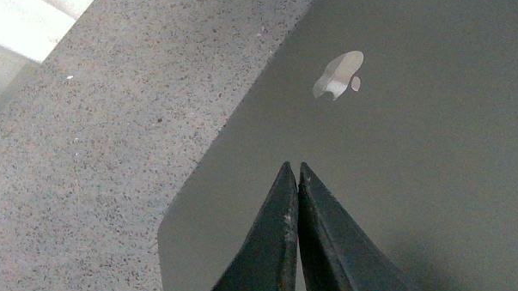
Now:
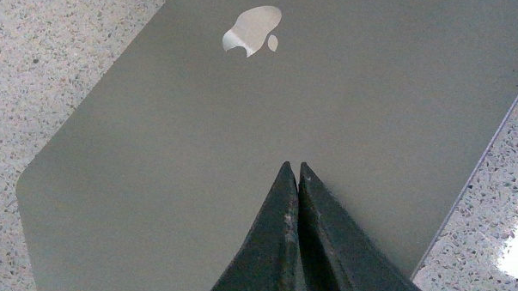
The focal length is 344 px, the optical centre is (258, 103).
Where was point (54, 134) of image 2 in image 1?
[181, 185]
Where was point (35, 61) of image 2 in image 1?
[159, 120]
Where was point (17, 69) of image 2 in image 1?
[145, 128]
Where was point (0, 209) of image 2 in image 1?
[144, 250]
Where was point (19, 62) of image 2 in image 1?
[146, 121]
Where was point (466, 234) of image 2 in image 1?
out of view
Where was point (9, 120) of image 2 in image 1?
[143, 173]
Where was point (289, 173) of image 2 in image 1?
on the gripper
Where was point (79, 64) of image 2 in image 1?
[196, 122]
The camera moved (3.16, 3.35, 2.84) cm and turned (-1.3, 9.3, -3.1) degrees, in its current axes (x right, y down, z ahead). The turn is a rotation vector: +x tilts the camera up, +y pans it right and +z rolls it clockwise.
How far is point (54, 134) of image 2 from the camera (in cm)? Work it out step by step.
Match in image 1: (181, 185)
Lens distortion: small
With the camera's turn undone = (181, 185) rotated by (1.3, -9.3, 3.1) degrees = (116, 175)
Parallax in x = 116 - 54 = 62 px
Pixels from centre = 116 - 258 = -142 px
Depth = (focal length × move right - pixels from centre × move ahead) / parallax = (344 × 3.16 - (-142) × 2.84) / 62 = (1087.04 - (-403.28)) / 62 = 1490.32 / 62 = 24.0 cm
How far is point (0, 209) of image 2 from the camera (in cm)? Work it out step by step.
Match in image 1: (144, 250)
Lens distortion: small
With the camera's turn undone = (144, 250) rotated by (1.3, -9.3, 3.1) degrees = (71, 243)
Parallax in x = 71 - 0 = 71 px
Pixels from centre = 71 - 258 = -187 px
Depth = (focal length × move right - pixels from centre × move ahead) / parallax = (344 × 3.16 - (-187) × 2.84) / 71 = (1087.04 - (-531.08)) / 71 = 1618.12 / 71 = 22.8 cm
